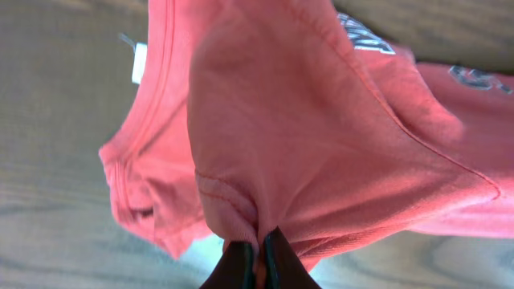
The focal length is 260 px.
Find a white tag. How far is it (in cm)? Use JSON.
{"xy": [140, 57], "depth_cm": 23.2}
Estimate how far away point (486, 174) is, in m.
0.23
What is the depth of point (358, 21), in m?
0.24
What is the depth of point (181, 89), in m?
0.24
